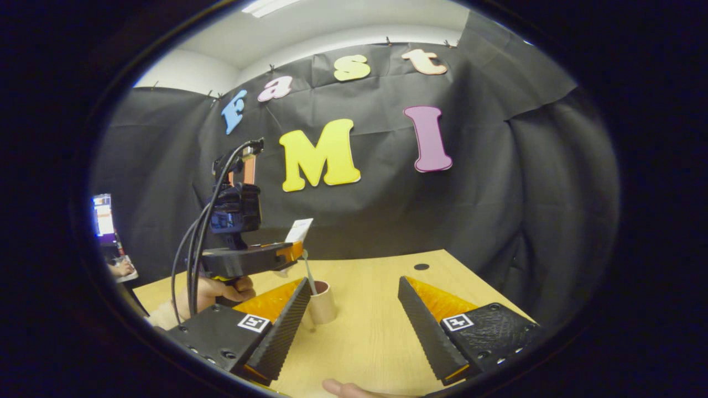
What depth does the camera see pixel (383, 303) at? 375 millimeters.
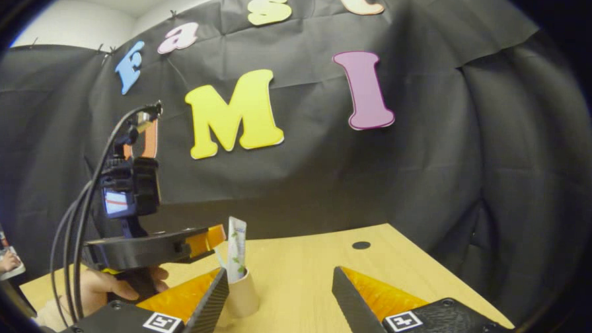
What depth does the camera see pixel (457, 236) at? 579 millimeters.
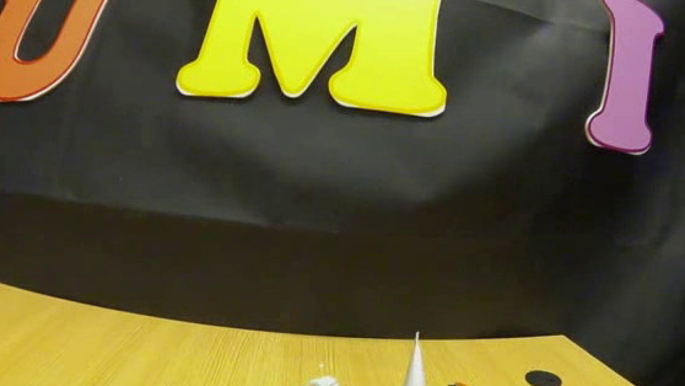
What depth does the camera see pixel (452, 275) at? 487 millimeters.
